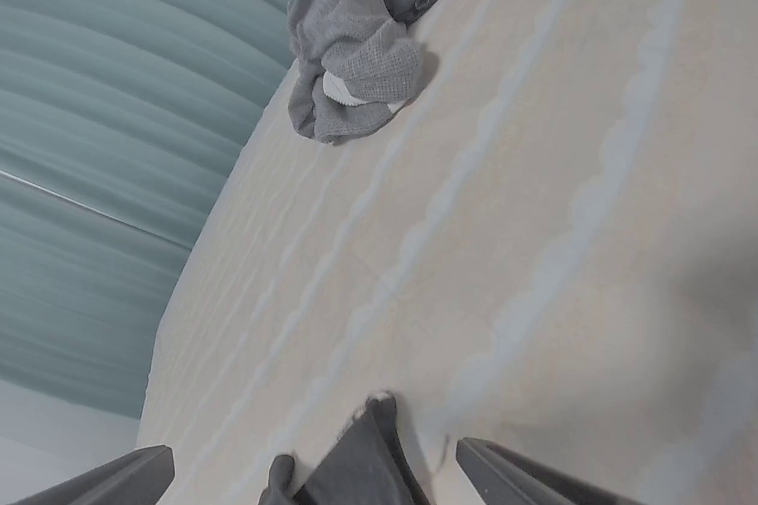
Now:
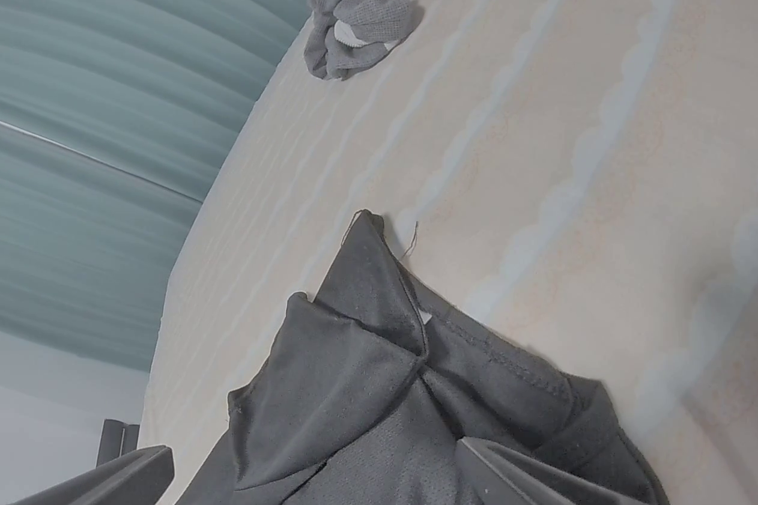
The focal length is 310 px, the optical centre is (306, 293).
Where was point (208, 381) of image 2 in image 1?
[188, 494]
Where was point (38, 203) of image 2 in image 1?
[23, 248]
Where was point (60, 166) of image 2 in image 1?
[45, 210]
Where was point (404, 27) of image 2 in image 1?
[414, 83]
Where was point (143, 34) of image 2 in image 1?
[128, 76]
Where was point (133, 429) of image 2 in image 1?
hidden
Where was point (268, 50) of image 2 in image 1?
[258, 92]
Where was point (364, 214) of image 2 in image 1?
[367, 399]
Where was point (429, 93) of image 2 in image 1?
[461, 198]
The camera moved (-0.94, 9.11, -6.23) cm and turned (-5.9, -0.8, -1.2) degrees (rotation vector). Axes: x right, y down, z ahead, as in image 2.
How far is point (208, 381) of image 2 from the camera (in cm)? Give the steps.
Match in image 1: (188, 494)
Lens distortion: too large to triangulate
Estimated depth: about 43.6 cm
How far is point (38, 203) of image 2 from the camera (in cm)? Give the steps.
Match in image 1: (23, 248)
Lens distortion: too large to triangulate
Estimated depth: about 141.6 cm
